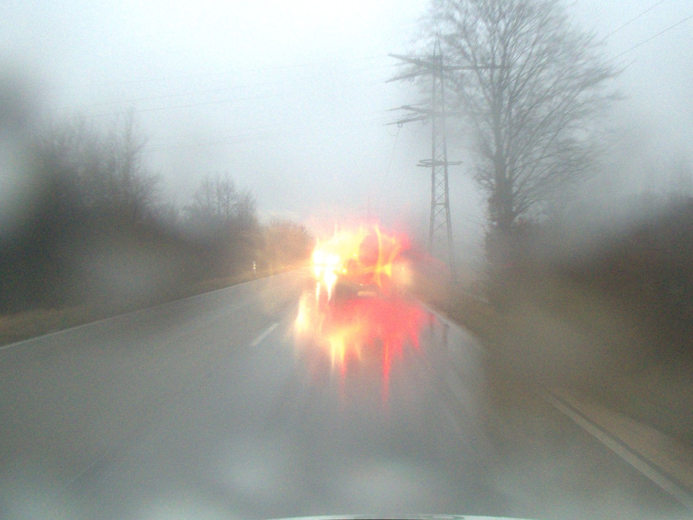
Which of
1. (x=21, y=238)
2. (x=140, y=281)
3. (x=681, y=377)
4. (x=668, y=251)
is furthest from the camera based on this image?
(x=140, y=281)

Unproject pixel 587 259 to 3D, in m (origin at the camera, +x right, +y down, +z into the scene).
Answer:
(5.01, -0.02, 14.36)

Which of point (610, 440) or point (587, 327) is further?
point (587, 327)

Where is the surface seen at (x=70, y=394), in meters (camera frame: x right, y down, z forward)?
(-3.02, 1.40, 7.78)

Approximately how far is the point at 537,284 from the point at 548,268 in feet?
3.06

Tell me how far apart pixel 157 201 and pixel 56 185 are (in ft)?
32.3

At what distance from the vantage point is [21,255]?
2009 cm

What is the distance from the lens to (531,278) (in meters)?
20.0

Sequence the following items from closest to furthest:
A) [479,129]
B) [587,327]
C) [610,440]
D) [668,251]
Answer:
[610,440] < [668,251] < [587,327] < [479,129]

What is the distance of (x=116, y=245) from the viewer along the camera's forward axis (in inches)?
1107

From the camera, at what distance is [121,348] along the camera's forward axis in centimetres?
1124

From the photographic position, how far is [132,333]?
1328 cm

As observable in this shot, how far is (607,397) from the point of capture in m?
7.76

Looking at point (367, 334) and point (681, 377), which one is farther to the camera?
point (367, 334)

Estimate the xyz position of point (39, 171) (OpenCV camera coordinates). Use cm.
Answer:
(-1004, -277, 2327)

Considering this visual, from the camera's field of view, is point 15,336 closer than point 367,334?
Yes

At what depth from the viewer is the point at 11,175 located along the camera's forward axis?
1994cm

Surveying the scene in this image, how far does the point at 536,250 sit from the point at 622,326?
642cm

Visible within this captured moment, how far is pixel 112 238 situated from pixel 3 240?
823 centimetres

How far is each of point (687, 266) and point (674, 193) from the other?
77.0 inches

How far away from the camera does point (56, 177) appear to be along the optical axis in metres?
24.0

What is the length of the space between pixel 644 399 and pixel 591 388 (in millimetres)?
760

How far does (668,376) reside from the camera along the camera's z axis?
979cm
